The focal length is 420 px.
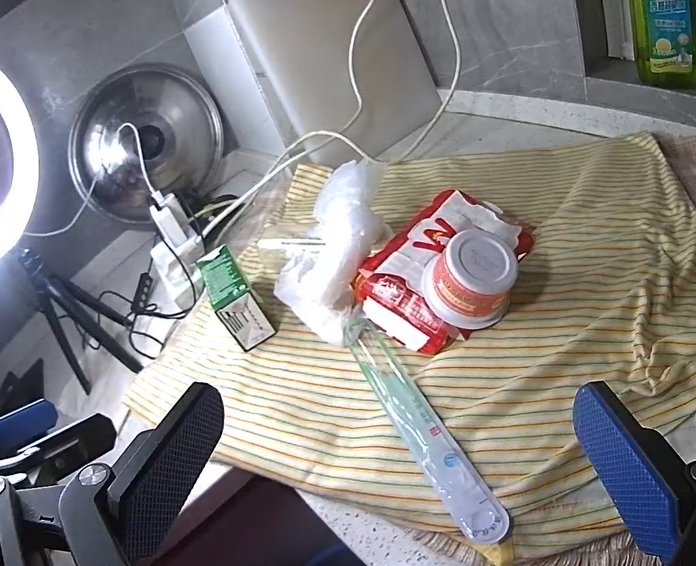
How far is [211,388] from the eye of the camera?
10.8 cm

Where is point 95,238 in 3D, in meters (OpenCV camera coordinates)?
(-0.483, -0.076, 0.685)

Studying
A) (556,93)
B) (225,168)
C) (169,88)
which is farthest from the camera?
(225,168)

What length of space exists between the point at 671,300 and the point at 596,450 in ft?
0.79

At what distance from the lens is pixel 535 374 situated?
0.26m

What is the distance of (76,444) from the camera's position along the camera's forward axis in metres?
0.14

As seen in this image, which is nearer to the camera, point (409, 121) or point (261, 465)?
point (261, 465)

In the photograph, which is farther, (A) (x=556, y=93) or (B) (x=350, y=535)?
(A) (x=556, y=93)

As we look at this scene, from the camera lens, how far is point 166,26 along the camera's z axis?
0.61 meters

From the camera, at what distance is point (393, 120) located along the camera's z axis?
63.7 centimetres

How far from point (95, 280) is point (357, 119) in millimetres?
569

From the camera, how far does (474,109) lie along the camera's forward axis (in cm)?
63.2

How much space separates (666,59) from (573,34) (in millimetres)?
132

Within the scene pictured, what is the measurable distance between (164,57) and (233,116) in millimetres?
184

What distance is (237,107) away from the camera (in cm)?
66.8

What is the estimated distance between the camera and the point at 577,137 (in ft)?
1.62

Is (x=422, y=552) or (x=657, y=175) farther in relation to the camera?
(x=657, y=175)

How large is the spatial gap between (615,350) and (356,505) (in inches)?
8.35

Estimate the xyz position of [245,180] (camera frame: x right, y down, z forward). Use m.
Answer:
(-0.198, -0.192, 0.762)

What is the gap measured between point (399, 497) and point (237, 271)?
10.11 inches

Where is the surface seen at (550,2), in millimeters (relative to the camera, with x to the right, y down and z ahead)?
(255, -368, 406)

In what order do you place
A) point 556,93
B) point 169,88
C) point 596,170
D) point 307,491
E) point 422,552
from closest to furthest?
point 422,552 < point 307,491 < point 596,170 < point 556,93 < point 169,88

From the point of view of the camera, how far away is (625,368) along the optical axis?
0.765ft
